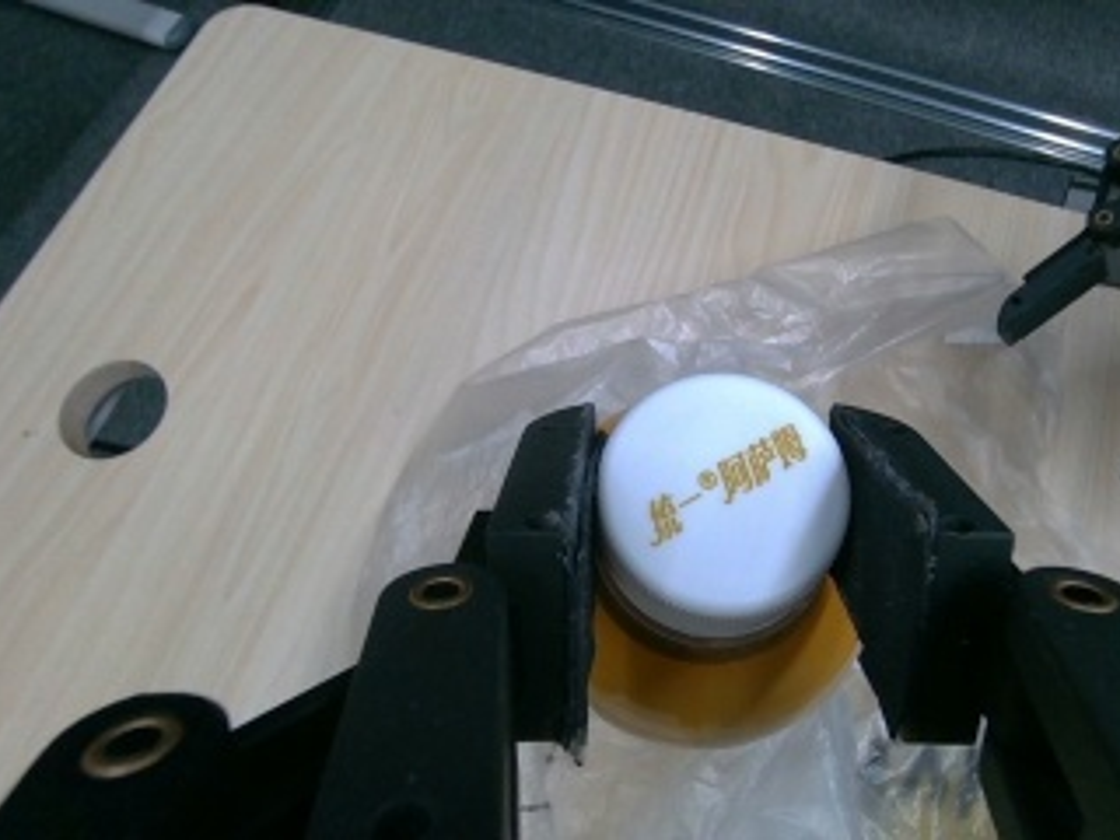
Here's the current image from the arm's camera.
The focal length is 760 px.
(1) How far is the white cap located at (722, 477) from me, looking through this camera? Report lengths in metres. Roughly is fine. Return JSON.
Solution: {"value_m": 0.09}
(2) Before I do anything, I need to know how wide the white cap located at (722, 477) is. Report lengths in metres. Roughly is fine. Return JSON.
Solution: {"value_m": 0.03}
